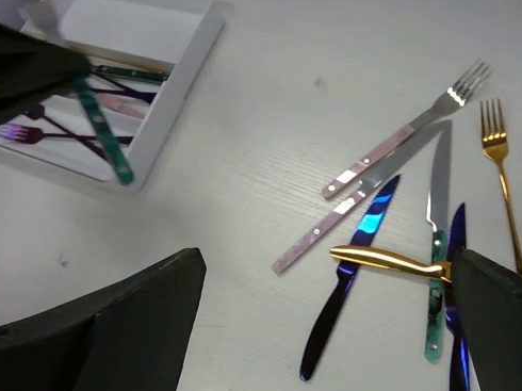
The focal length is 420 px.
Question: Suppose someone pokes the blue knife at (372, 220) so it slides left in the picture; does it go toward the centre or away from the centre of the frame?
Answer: Toward the centre.

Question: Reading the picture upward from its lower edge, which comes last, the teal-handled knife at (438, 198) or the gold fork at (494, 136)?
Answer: The gold fork.

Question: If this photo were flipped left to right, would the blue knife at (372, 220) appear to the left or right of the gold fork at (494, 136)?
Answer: Right.

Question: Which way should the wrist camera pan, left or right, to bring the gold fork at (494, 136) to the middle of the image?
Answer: Right.

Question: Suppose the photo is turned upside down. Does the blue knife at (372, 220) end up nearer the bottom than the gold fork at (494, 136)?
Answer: No.

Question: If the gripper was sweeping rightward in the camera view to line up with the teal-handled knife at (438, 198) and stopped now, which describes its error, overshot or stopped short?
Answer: Stopped short.

